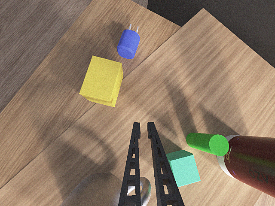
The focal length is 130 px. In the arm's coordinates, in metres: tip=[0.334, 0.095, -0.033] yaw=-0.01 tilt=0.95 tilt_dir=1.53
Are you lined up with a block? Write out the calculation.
Block: pixel (102, 81)
Where the gripper would land if lowered vertically: (138, 125)
Error right in the image ≈ -0.050 m
Error up in the image ≈ 0.057 m
Image right, in the arm's axes = (cos(yaw), sin(yaw)) = (cos(-0.01), sin(-0.01)) = (1.000, -0.010)
Image up, in the arm's axes = (-sin(yaw), cos(yaw)) = (0.010, 1.000)
Move = error right × image right + error up × image up = -0.050 × (1.000, -0.010) + 0.057 × (0.010, 1.000) = (-0.049, 0.058) m
New position = tip + move = (0.334, 0.095) + (-0.049, 0.058) = (0.285, 0.153) m
Length of the move = √((-0.049)² + 0.058²) = 0.076 m
Lined up (within 0.02 m)? 0.076 ≥ 0.02, so no
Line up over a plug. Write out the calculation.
Plug: pixel (128, 43)
Where the gripper would land if lowered vertically: (138, 125)
Error right in the image ≈ -0.015 m
Error up in the image ≈ 0.124 m
Image right, in the arm's axes = (cos(yaw), sin(yaw)) = (cos(-0.01), sin(-0.01)) = (1.000, -0.010)
Image up, in the arm's axes = (-sin(yaw), cos(yaw)) = (0.010, 1.000)
Move = error right × image right + error up × image up = -0.015 × (1.000, -0.010) + 0.124 × (0.010, 1.000) = (-0.014, 0.124) m
New position = tip + move = (0.334, 0.095) + (-0.014, 0.124) = (0.320, 0.219) m
Length of the move = √((-0.014)² + 0.124²) = 0.125 m
Already lined up (within 0.02 m)? 0.125 ≥ 0.02, so no
